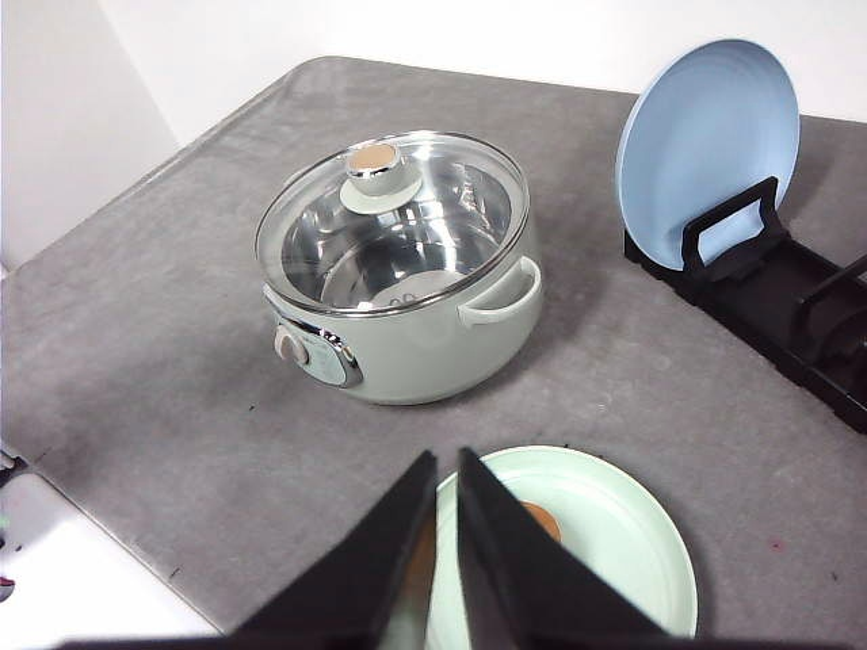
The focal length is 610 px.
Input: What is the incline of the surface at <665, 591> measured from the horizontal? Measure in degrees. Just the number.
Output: 20
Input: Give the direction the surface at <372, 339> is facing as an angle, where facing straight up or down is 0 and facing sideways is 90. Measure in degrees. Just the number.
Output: 82
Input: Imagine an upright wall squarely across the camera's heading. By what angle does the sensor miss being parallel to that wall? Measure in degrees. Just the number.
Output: 47
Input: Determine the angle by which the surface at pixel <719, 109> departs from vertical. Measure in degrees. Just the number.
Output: 16
